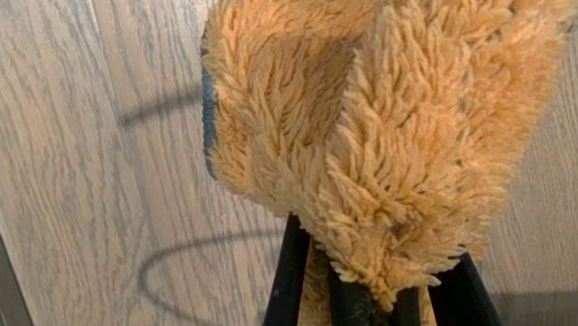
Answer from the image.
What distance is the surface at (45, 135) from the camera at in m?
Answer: 0.483 meters
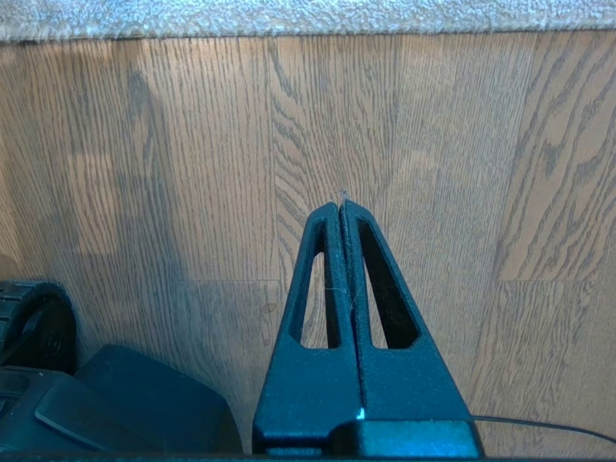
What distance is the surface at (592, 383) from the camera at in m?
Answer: 0.550 meters
